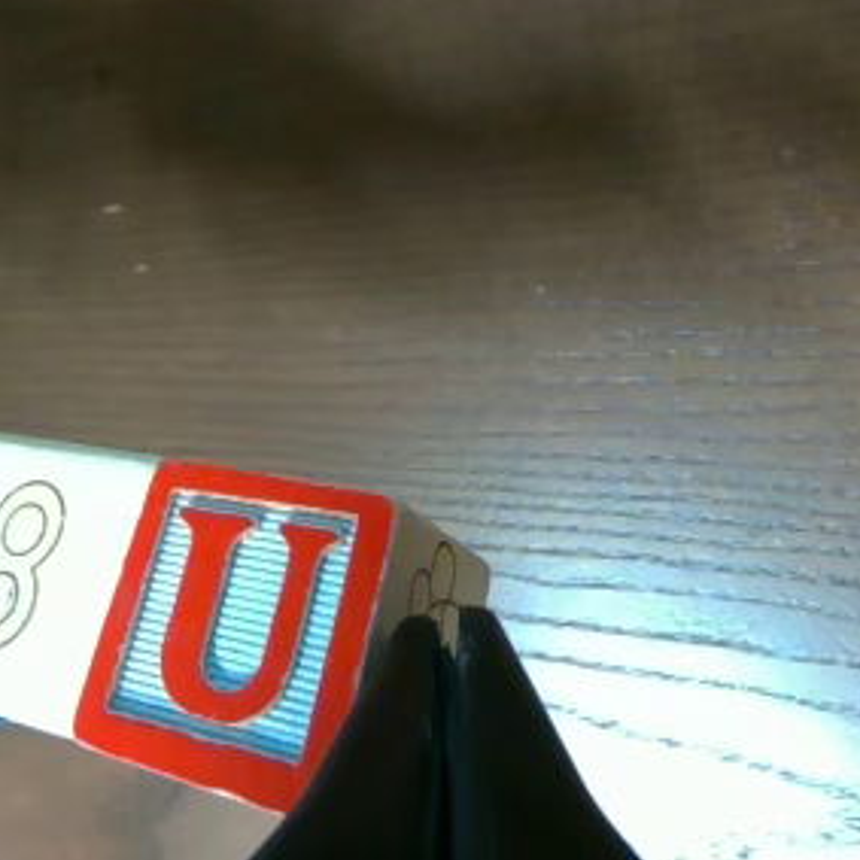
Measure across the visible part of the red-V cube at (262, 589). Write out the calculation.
True size: about 2.9 cm
Endpoints: (198, 782), (297, 485)
Size in pixels = sqrt((297 - 198)^2 + (782 - 485)^2) = 313 px
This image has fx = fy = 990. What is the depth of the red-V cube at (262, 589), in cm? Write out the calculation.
Depth = focal length * true size / size in pixels = 990 * 2.9 / 313 = 9.2 cm
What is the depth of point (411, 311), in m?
0.221
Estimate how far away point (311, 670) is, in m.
0.090
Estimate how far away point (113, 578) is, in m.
0.101
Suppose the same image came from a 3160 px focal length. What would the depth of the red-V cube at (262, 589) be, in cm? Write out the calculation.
Depth = focal length * true size / size in pixels = 3160 * 2.9 / 313 = 29.3 cm
